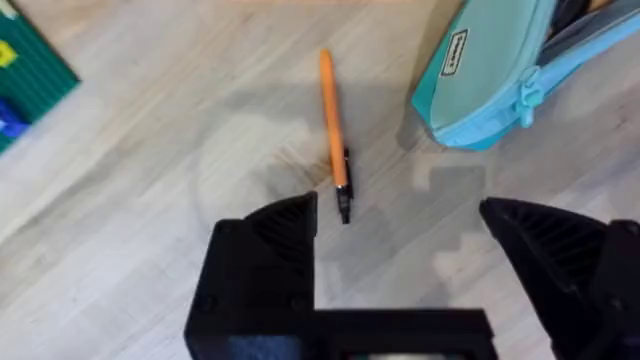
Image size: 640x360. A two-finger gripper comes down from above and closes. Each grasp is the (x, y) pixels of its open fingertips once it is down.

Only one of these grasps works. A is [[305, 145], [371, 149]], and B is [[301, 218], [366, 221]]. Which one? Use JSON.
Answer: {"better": "A", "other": "off_balance"}

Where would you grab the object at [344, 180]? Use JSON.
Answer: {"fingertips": [[316, 140], [356, 135]]}

